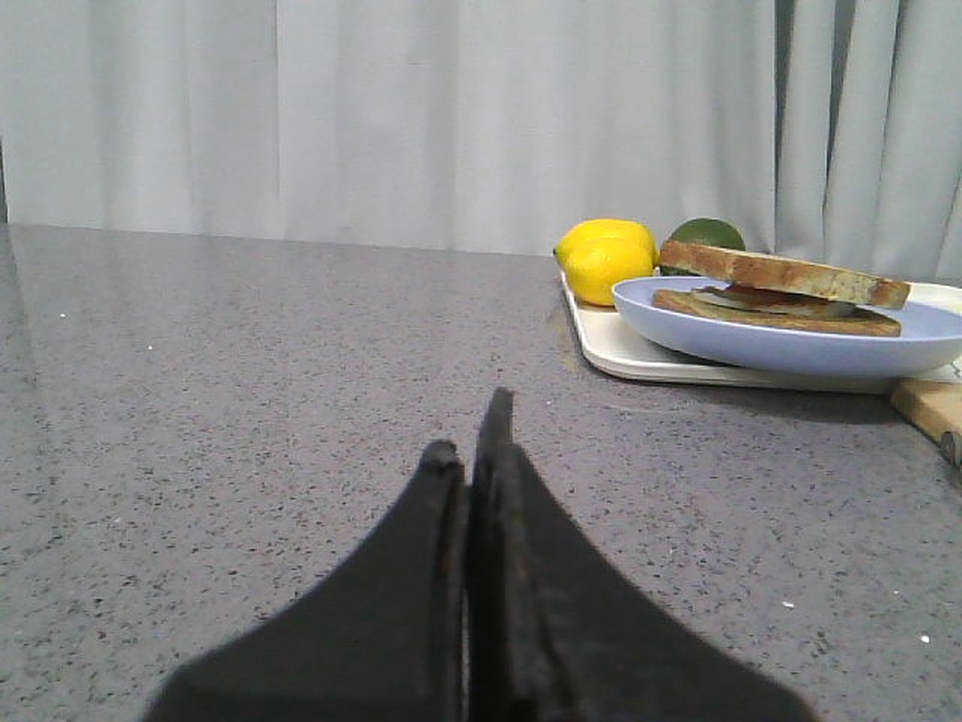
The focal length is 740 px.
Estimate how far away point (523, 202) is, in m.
0.779
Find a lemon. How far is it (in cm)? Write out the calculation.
Position in the image: (603, 262)
Edge pixels: (573, 293), (636, 242)
Size in pixels = √((636 − 573)² + (293 − 242)²) = 81 px
Physical size ≈ 6.6 cm
Distance from the camera = focal length × physical size / size in pixels = 740 × 6.6 / 81 = 60.3 cm
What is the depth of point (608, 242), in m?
0.594
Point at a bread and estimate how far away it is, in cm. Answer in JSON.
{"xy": [749, 269], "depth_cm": 44.3}
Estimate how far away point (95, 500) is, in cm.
30.3
